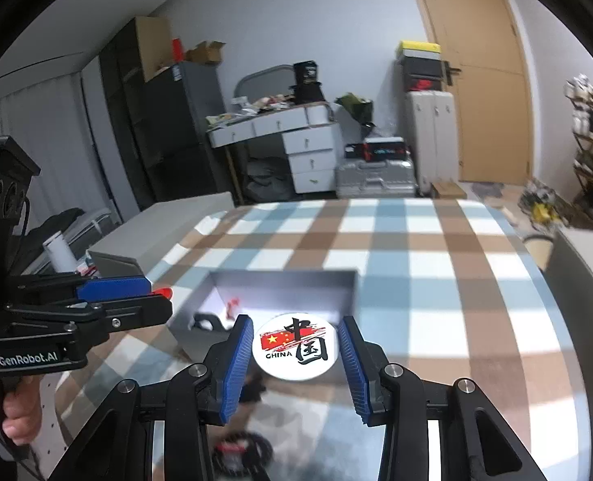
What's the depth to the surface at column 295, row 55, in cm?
166.2 centimetres
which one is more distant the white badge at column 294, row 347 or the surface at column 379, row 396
The white badge at column 294, row 347
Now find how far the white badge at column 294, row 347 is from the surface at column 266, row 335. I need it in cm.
1.6 centimetres
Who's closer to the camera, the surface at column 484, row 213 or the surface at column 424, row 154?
The surface at column 484, row 213
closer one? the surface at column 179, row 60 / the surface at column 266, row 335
The surface at column 266, row 335
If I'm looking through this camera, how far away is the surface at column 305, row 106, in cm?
149.0 centimetres
